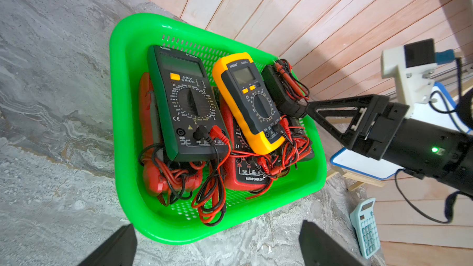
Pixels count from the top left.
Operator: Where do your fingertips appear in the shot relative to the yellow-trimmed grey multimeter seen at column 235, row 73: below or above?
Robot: below
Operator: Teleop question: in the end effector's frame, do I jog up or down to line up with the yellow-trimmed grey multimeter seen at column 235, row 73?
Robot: up
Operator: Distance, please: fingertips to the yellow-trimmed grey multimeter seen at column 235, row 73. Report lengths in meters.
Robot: 0.193 meters
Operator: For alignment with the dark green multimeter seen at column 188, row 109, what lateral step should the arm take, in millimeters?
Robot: 36 millimeters to the left
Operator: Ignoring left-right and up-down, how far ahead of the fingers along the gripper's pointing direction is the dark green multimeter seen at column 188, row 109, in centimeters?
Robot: 14.0 centimeters
